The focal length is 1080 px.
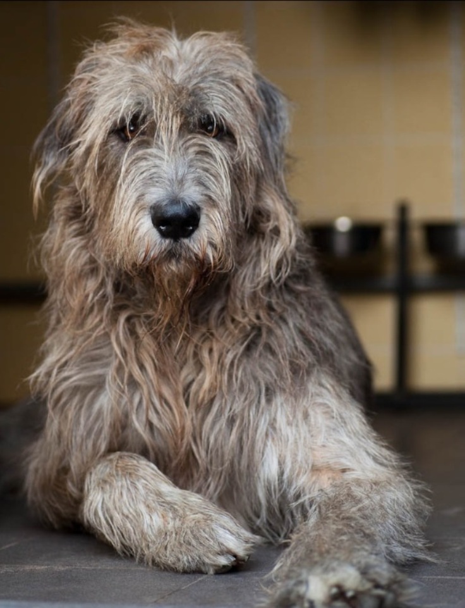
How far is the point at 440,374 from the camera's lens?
7.85m

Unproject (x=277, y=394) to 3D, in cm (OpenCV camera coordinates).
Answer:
(14, 28, 331)

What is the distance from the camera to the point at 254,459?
328 cm

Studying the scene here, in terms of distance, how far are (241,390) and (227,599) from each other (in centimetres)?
86

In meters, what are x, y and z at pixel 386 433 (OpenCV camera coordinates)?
(0.86, 0.72, 6.03)

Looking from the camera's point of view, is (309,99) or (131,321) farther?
(309,99)

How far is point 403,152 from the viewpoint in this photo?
25.3ft

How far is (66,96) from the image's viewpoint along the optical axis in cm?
358

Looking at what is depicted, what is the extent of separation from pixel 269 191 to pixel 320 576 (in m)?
1.41

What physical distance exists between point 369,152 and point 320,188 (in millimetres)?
431

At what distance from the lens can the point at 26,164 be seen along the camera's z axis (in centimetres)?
790

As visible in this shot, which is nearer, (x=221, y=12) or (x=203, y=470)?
(x=203, y=470)

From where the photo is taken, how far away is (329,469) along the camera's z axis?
317 cm

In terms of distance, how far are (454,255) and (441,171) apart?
794 millimetres

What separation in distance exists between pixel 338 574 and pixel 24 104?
6.07m

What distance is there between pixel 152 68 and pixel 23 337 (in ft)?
16.1

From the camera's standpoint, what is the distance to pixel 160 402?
3312 mm

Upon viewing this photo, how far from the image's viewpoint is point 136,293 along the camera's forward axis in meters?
3.32

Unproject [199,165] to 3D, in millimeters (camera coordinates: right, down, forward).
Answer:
(-96, -400, 3135)

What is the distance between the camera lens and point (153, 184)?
3023 millimetres

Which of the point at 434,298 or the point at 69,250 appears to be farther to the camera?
the point at 434,298
